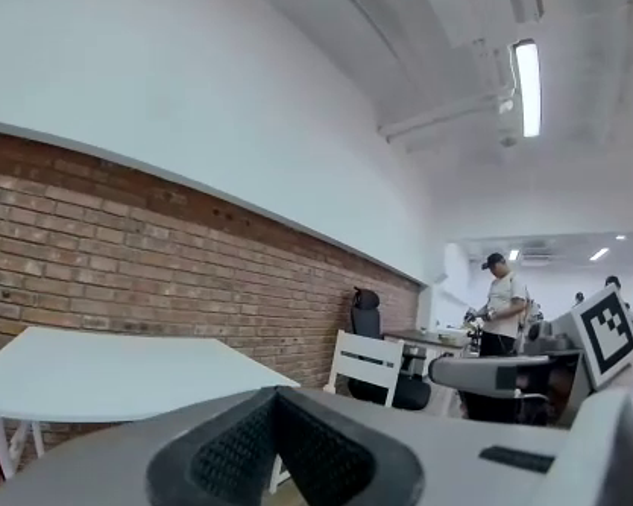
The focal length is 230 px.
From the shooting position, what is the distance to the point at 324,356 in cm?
160.5

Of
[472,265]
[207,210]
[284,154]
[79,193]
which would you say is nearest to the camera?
[79,193]

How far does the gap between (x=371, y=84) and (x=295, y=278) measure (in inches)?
81.01

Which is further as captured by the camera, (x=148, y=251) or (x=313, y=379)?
(x=313, y=379)

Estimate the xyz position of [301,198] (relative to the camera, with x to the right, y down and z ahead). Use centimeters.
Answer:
(-8.2, -31.8, 131.4)

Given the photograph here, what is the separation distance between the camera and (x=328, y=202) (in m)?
1.511

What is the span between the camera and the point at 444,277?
322.5cm

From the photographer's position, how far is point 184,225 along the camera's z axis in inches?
35.92

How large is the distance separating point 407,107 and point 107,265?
9.689 feet

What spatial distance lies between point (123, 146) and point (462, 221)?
3.798 m

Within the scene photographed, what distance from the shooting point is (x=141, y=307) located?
0.741 metres

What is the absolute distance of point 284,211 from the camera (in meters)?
1.211

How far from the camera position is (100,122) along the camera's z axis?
0.541 metres

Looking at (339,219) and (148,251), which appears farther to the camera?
(339,219)

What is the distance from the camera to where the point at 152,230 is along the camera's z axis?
0.801 metres

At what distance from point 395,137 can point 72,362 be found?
9.389 ft

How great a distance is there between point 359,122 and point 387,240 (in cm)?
110.2

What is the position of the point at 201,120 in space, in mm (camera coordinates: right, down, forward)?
(-485, -602, 857)

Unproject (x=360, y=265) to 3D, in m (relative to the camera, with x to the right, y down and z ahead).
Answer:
(0.387, 0.104, 2.025)

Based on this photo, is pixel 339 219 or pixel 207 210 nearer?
pixel 207 210

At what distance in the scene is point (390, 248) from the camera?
7.260 ft

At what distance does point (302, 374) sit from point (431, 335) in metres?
1.646

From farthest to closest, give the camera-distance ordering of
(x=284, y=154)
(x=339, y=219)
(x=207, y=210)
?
(x=339, y=219), (x=284, y=154), (x=207, y=210)
